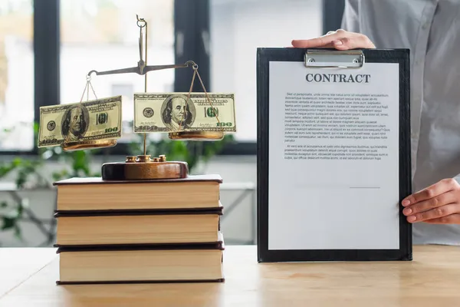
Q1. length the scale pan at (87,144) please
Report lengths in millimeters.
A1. 82

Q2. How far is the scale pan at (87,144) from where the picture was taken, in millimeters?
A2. 1121

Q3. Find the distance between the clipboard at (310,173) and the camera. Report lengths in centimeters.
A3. 122.6

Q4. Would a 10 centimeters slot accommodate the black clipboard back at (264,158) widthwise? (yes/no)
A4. No

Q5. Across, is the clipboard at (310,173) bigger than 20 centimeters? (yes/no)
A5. Yes

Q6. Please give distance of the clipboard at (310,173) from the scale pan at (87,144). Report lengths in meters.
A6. 0.364

